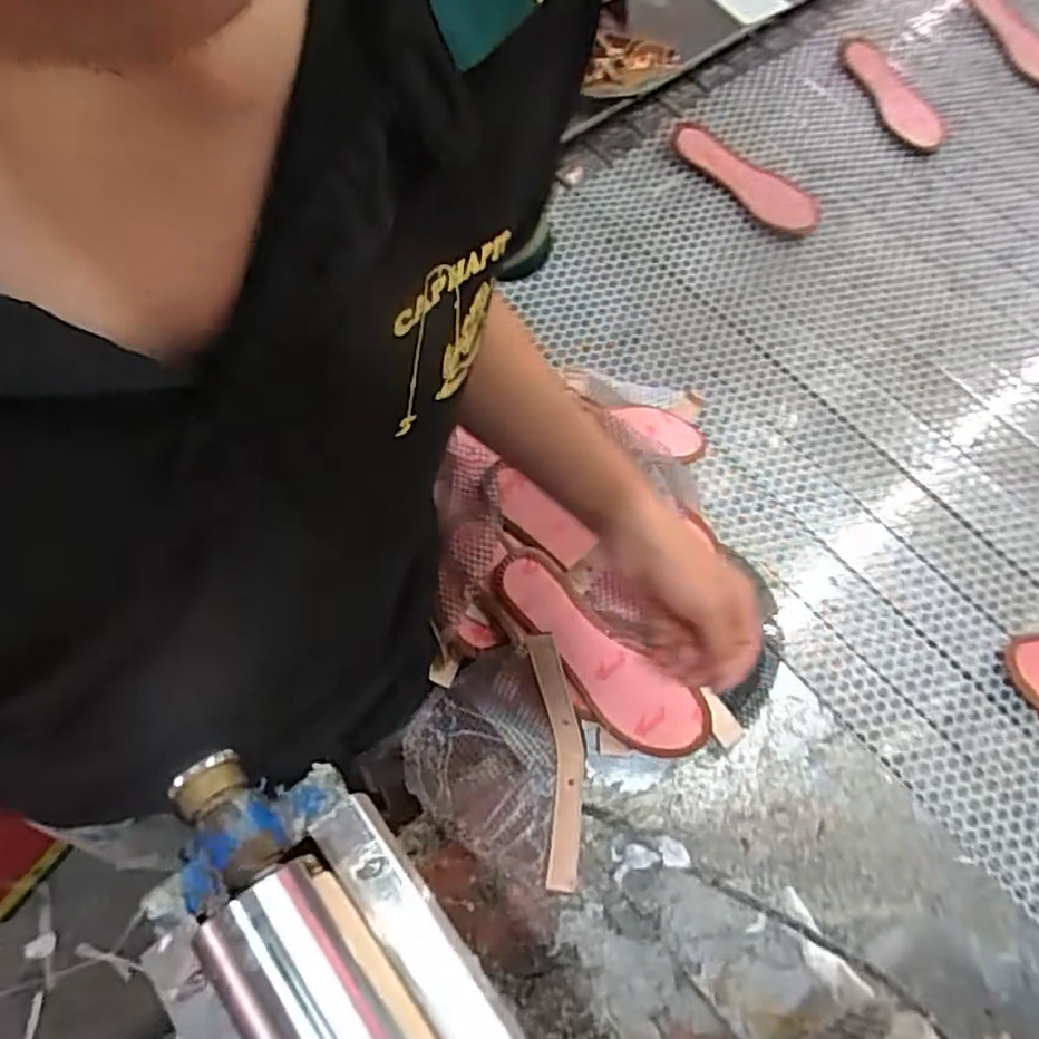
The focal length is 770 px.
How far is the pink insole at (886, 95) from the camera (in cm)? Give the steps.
Opposite edges: (841, 42), (937, 150)
Physical size ≈ 20.1 cm
Apparent size = √((937 - 841)² + (150 - 42)²) = 144 px
Depth = focal length × physical size / apparent size = 770 × 20.1 / 144 = 107.5 cm
